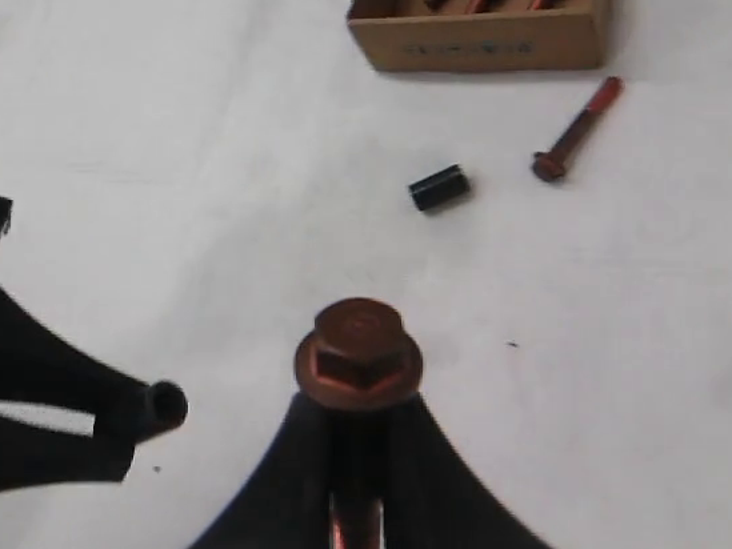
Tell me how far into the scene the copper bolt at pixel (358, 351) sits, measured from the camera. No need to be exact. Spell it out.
Nine centimetres

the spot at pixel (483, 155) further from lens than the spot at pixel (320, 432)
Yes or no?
Yes

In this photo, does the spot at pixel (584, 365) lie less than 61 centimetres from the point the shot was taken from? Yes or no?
Yes

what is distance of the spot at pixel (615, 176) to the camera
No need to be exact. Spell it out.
Thirty-seven centimetres

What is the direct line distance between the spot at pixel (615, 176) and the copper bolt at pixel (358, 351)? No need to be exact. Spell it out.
Thirty-two centimetres

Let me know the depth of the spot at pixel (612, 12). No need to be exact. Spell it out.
Forty-one centimetres

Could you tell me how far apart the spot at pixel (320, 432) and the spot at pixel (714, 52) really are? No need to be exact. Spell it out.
Thirty-eight centimetres

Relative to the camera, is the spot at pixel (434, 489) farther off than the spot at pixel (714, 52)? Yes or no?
No

